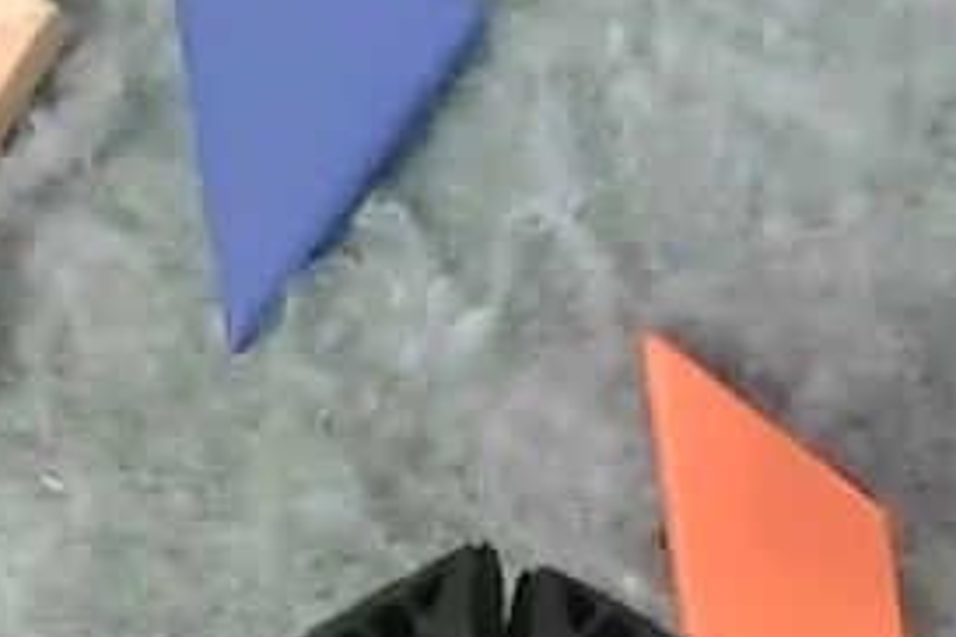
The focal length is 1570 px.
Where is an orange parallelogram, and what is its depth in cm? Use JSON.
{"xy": [782, 565], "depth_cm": 18.3}
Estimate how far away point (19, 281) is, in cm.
18.1
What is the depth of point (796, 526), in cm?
18.3
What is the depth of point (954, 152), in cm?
19.3
